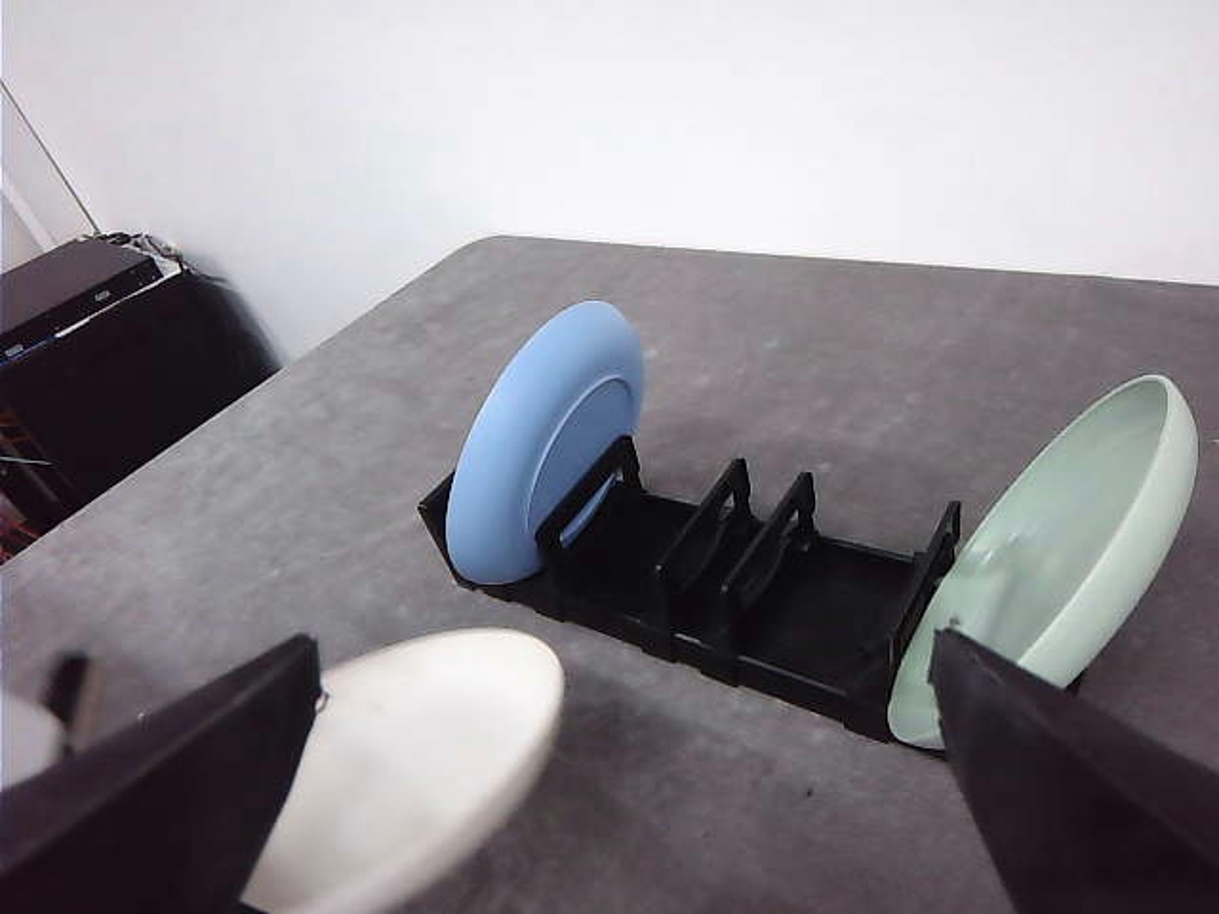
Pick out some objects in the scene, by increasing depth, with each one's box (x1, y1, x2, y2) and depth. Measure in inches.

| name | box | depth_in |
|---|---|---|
| blue plate | [446, 301, 644, 585] | 19.8 |
| black dish rack | [419, 436, 960, 741] | 21.0 |
| black electronic box | [0, 238, 162, 362] | 61.6 |

